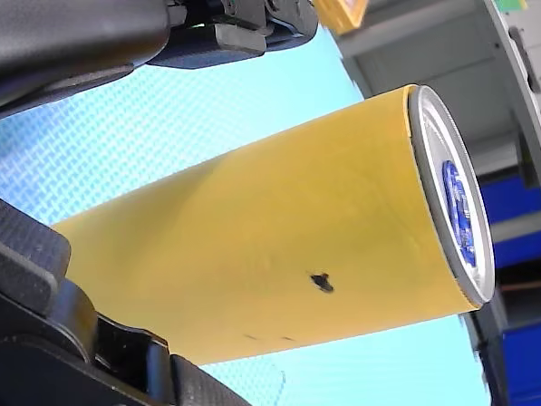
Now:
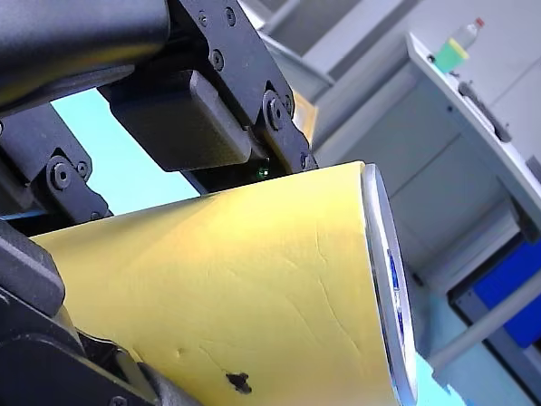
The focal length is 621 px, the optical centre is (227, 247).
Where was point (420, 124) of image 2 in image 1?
[455, 36]
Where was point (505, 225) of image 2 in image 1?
[502, 154]
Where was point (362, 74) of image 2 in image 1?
out of view
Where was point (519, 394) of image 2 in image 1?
[464, 313]
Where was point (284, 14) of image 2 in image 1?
out of view
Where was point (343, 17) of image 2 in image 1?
out of view
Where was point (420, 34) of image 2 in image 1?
out of view
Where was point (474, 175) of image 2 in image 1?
[489, 99]
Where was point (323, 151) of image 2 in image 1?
[369, 34]
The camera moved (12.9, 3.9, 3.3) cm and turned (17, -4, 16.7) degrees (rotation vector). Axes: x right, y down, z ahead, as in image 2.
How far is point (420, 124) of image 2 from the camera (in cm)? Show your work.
Match in image 1: (455, 36)
Lens distortion: too large to triangulate
Depth by eye ≈ 231.1 cm
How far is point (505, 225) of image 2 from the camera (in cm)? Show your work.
Match in image 1: (502, 154)
Lens distortion: too large to triangulate
Depth by eye ≈ 238.4 cm
